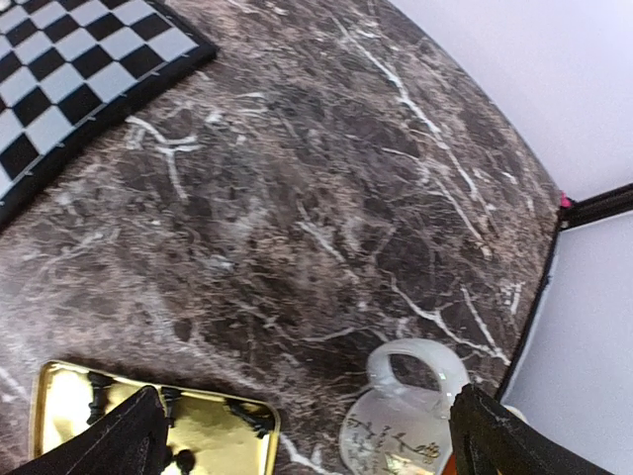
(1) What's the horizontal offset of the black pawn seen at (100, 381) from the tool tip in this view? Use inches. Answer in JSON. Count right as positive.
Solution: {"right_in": -5}
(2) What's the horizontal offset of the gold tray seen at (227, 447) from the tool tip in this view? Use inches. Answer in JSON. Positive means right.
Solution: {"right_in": -2}
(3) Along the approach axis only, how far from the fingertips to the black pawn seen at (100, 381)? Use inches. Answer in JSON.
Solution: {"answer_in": 2}
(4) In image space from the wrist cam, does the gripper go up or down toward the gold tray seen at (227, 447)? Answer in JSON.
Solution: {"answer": "down"}
